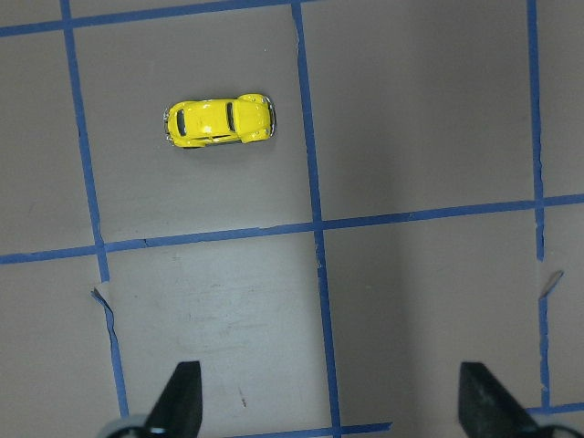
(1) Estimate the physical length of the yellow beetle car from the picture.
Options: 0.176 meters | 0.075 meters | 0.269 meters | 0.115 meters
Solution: 0.115 meters
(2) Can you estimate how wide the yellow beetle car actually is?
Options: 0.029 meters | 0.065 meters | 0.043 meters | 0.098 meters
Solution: 0.043 meters
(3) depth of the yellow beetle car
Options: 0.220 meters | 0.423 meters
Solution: 0.423 meters
